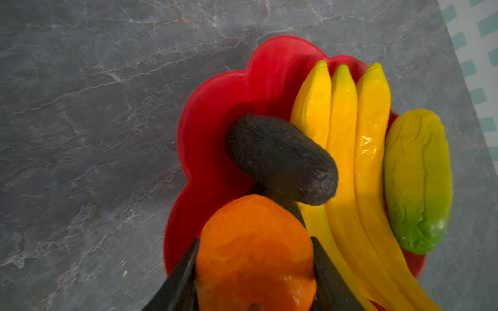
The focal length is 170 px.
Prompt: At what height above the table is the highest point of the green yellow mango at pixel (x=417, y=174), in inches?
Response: 3.3 inches.

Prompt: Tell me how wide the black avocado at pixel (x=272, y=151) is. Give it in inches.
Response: 1.9 inches.

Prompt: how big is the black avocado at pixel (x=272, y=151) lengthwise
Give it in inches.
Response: 3.6 inches.

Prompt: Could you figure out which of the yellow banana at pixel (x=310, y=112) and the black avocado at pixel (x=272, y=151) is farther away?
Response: The yellow banana.

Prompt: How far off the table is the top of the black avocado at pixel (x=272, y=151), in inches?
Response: 3.0 inches.

